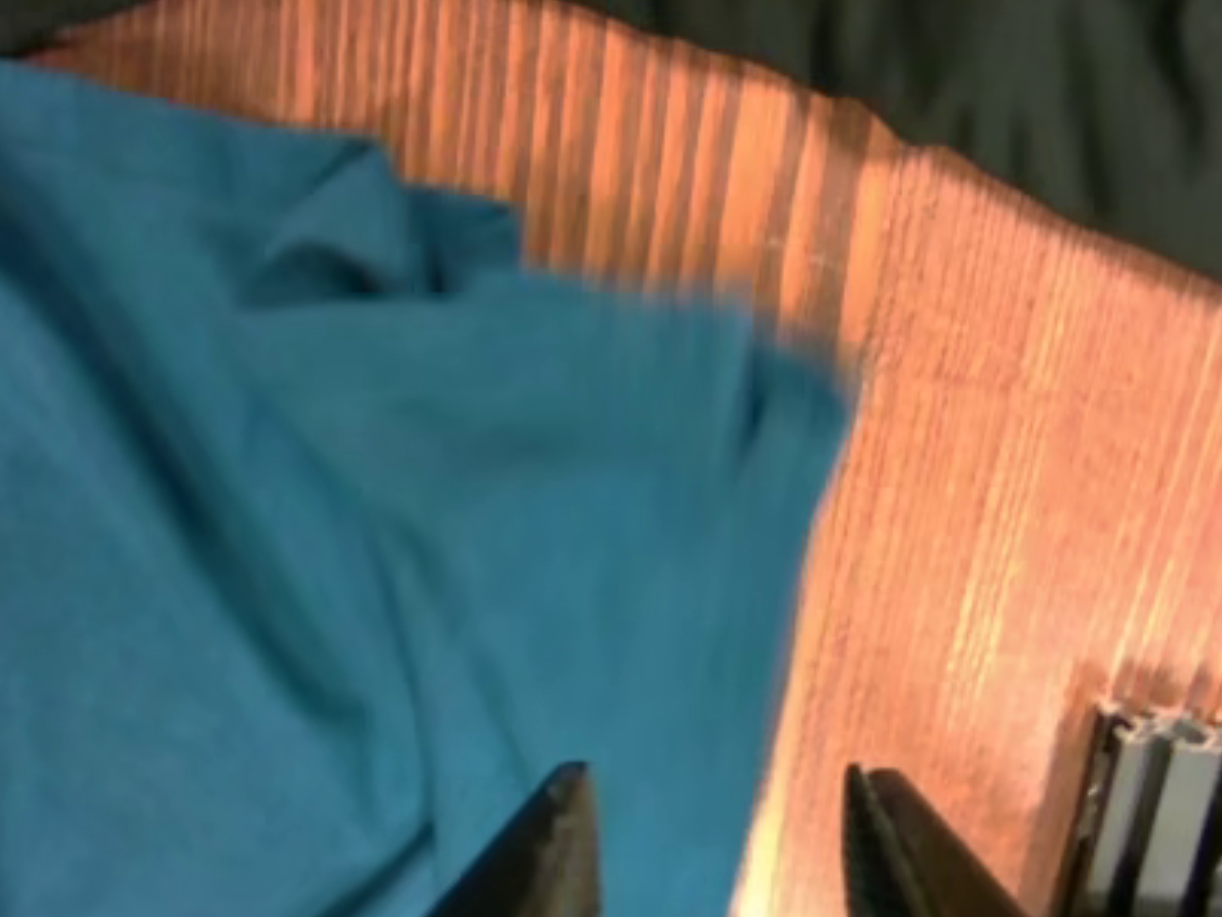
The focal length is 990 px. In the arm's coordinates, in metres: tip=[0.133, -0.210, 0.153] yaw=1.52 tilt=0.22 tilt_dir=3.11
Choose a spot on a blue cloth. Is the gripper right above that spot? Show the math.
Blue cloth: pixel (297, 513)
Going straight down, the gripper lands at: (750, 452)
Offset right in the image ~ -0.120 m
Offset up in the image ~ -0.018 m
Image right, in the arm's axes = (cos(yaw), sin(yaw)) = (cos(1.52), sin(1.52)) = (0.051, 0.999)
Image up, in the arm's axes = (-sin(yaw), cos(yaw)) = (-0.999, 0.051)
Move = offset right * image right + offset up * image up = -0.120 * (0.051, 0.999) + (-0.018) * (-0.999, 0.051) = (0.012, -0.121) m
Goal = tip + move = (0.133, -0.210) + (0.012, -0.121) = (0.145, -0.331) m
Distance to move = sqrt(0.012**2 + (-0.121)**2) = 0.122 m
Lined up (within 0.02 m)? 0.122 >= 0.02, so no
